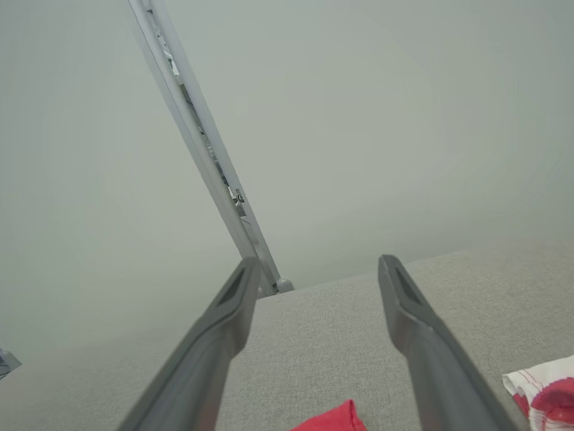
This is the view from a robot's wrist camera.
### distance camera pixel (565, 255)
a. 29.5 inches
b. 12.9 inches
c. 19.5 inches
b

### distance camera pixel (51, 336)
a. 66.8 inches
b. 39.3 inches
b

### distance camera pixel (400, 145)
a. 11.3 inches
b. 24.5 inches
b

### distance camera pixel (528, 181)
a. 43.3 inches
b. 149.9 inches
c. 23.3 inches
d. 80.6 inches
c

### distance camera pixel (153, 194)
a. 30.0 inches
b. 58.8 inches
a

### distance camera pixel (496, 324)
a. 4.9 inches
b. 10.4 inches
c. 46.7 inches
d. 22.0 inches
b

